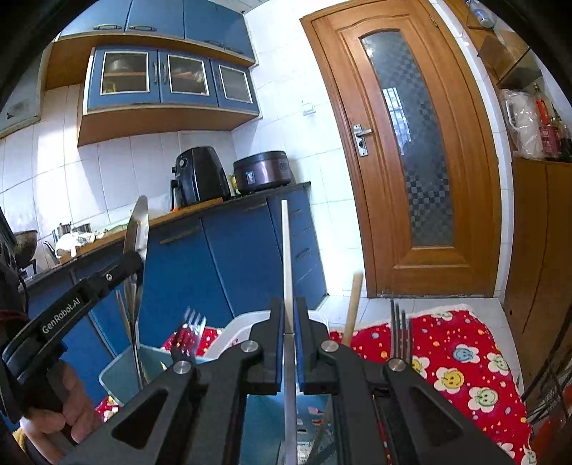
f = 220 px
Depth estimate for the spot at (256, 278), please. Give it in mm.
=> Close to 931 millimeters.
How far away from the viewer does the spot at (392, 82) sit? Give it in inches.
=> 31.8 inches or so.
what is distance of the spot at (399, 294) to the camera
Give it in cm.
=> I'd say 121.6 centimeters.
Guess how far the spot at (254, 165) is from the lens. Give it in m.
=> That's 1.087 meters.
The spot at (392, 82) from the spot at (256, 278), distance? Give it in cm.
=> 122.7 centimeters
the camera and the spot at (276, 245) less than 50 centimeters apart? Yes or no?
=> No
